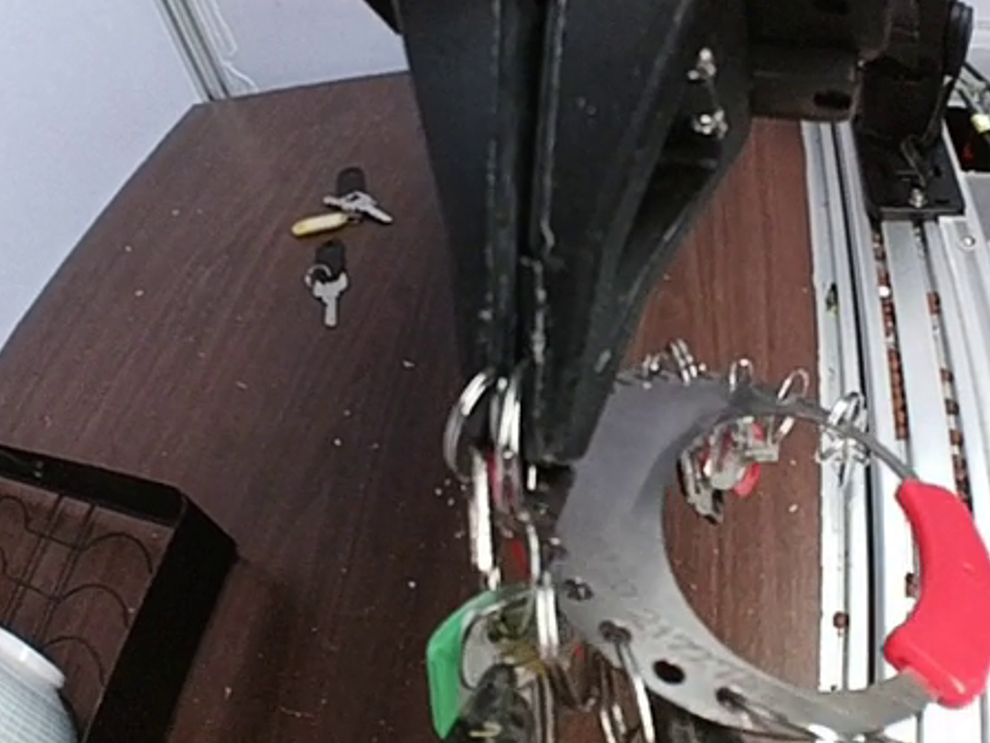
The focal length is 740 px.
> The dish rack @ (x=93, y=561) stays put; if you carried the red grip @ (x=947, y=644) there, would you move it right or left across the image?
left
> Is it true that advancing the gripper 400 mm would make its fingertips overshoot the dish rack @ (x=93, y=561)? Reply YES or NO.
YES
